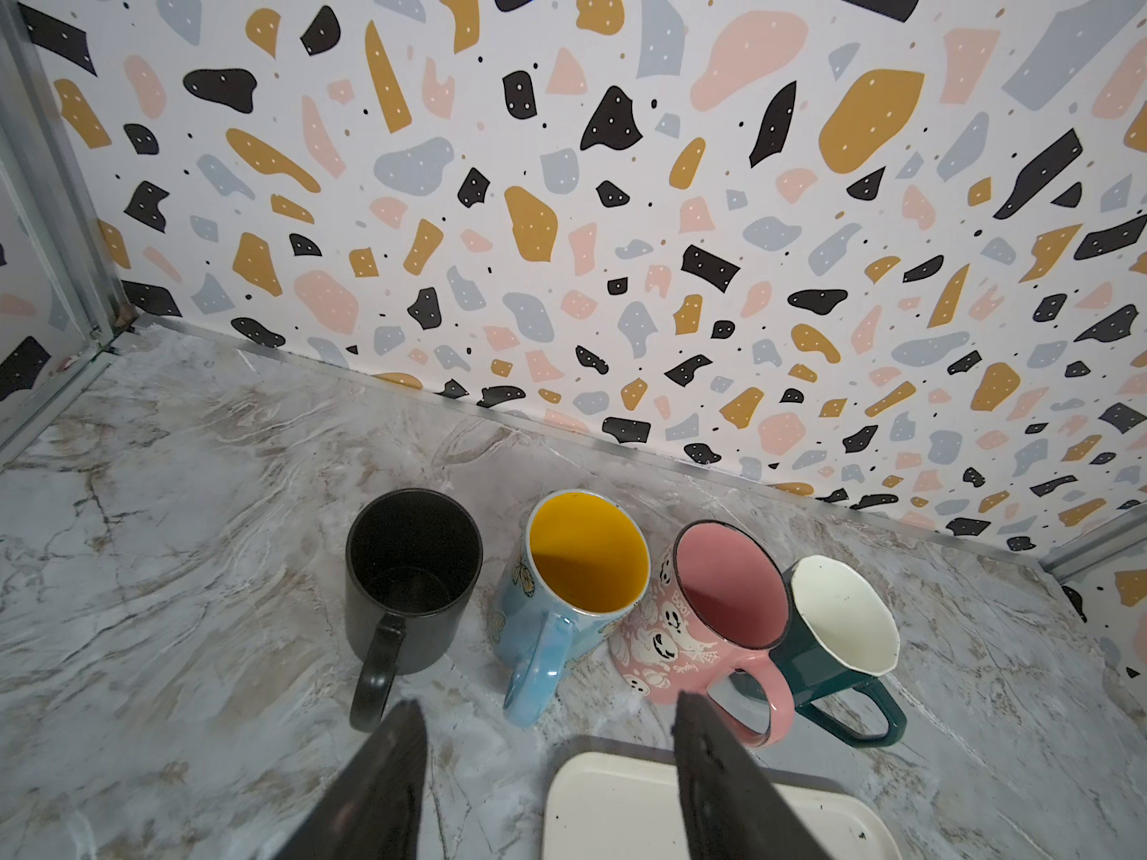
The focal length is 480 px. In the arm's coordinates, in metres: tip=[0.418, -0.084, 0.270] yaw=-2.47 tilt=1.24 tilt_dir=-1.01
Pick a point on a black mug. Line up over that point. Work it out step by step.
Black mug: pixel (412, 575)
Going straight down, the gripper lands: below the picture
Offset right in the picture: about -0.030 m
Offset up in the picture: about 0.166 m
Picture right, in the arm's axes = (cos(yaw), sin(yaw)) = (cos(-2.47), sin(-2.47)) = (-0.783, -0.622)
Picture up, in the arm's axes = (-sin(yaw), cos(yaw)) = (0.622, -0.783)
Move = offset right * picture right + offset up * picture up = -0.030 * (-0.783, -0.622) + 0.166 * (0.622, -0.783) = (0.127, -0.111) m
New position = tip + move = (0.418, -0.084) + (0.127, -0.111) = (0.545, -0.195) m
Length of the move = sqrt(0.127^2 + (-0.111)^2) = 0.169 m
Lined up already (within 0.02 m)? 0.169 >= 0.02, so no
